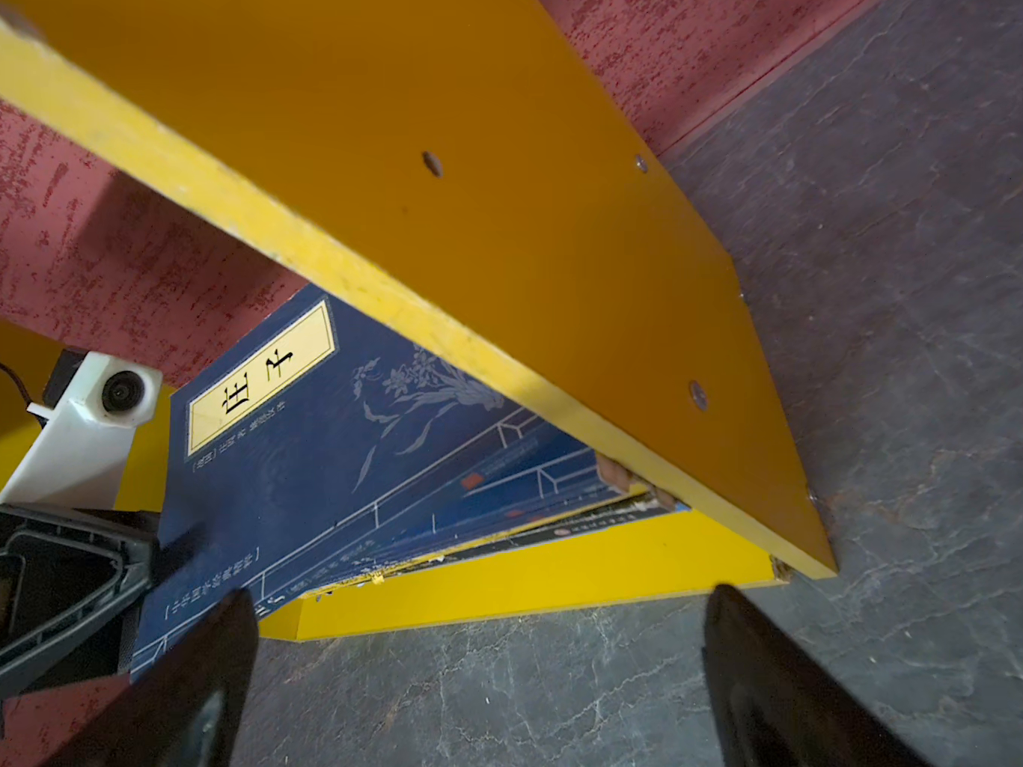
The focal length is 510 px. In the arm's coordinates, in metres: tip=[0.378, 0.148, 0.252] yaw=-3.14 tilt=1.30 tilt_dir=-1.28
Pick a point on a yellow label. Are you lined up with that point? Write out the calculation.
Yellow label: at (303, 343)
Going straight down, the gripper lands at: (860, 717)
Gap right in the picture ≈ -0.119 m
Gap up in the picture ≈ 0.136 m
Picture right, in the arm's axes = (cos(yaw), sin(yaw)) = (cos(-3.14), sin(-3.14)) = (-1.000, -0.002)
Picture up, in the arm's axes = (-sin(yaw), cos(yaw)) = (0.002, -1.000)
Move = gap right × picture right + gap up × picture up = -0.119 × (-1.000, -0.002) + 0.136 × (0.002, -1.000) = (0.119, -0.136) m
Goal = tip + move = (0.378, 0.148) + (0.119, -0.136) = (0.497, 0.012) m
Distance to move = √(0.119² + (-0.136)²) = 0.181 m
Lined up (within 0.02 m)? 0.181 ≥ 0.02, so no
